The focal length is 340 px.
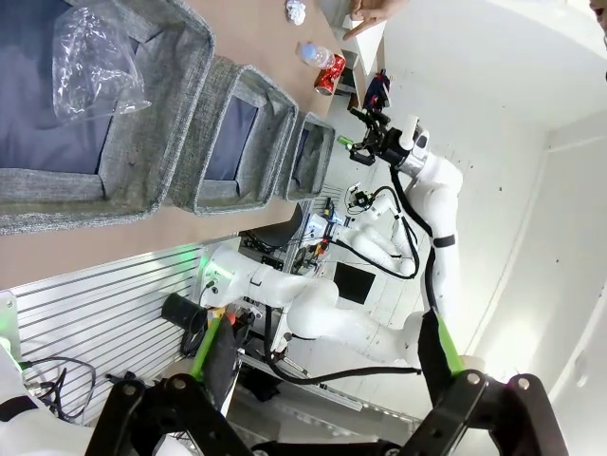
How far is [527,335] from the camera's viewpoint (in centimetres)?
242.2

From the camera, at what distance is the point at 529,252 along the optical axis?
298.3 centimetres

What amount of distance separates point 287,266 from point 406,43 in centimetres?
225.9

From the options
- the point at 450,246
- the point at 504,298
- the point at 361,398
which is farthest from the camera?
the point at 361,398

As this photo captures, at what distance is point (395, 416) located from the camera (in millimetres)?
3347

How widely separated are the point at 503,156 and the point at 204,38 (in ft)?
12.659

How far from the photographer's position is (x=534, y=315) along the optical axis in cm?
244.0

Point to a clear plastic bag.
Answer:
(89, 62)

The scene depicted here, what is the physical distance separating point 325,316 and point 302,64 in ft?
2.128

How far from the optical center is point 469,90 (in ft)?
10.360

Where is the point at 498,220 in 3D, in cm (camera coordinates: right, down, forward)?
(212.6, -13.6, 342.8)

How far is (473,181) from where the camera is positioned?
11.413 ft

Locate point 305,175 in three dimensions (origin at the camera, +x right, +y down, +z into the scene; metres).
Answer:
(-0.004, -0.175, 1.032)

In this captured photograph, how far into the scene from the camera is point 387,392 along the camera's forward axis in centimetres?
363.2

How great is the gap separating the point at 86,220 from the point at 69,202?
0.255 ft

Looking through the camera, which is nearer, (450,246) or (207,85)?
(207,85)

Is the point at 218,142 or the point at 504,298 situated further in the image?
the point at 504,298

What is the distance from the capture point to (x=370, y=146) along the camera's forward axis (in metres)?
0.799
